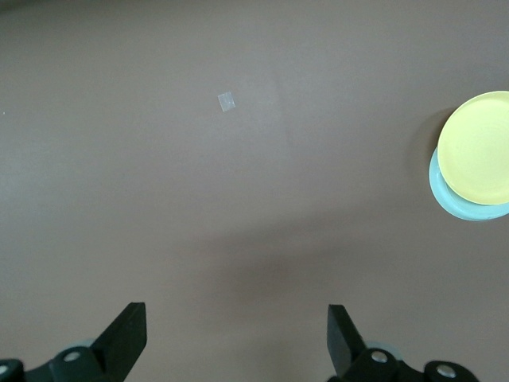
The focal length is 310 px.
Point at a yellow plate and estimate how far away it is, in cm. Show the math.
Location: (474, 135)
Edge pixels: (473, 99), (473, 201)
Size in the image = 201 - 99 = 102 px
True size ~ 17.2 cm
Depth = focal length * true size / size in the image = 310 * 17.2 / 102 = 52.3 cm
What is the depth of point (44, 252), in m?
0.62
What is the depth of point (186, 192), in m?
0.58
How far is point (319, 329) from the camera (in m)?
0.60
